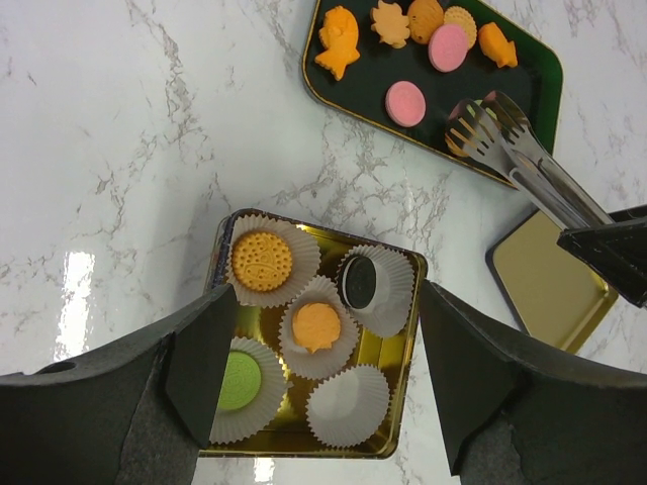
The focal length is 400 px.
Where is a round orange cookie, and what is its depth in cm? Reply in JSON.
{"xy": [261, 257], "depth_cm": 31.5}
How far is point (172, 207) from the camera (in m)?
0.305
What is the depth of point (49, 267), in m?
0.270
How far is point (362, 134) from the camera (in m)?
0.378
